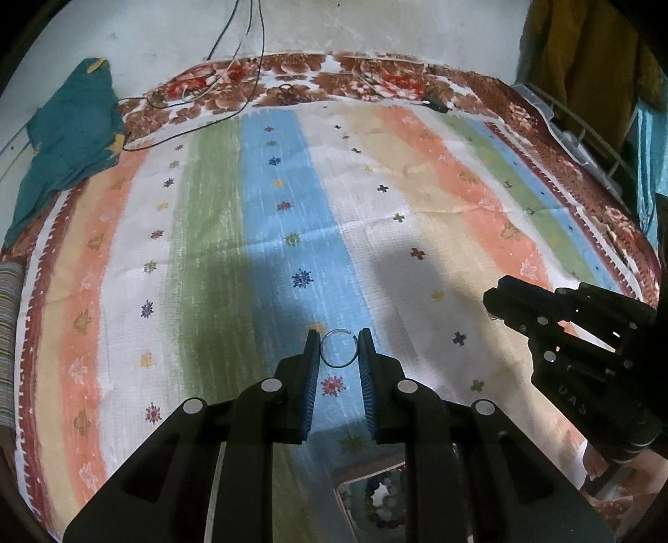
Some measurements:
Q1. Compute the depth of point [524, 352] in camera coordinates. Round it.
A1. 24 cm

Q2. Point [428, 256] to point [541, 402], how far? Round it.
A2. 24 cm

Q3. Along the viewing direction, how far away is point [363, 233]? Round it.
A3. 31 cm

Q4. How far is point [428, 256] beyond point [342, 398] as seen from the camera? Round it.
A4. 9 cm

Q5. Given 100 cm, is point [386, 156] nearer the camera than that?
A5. Yes

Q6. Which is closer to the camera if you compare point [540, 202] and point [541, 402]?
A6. Point [541, 402]

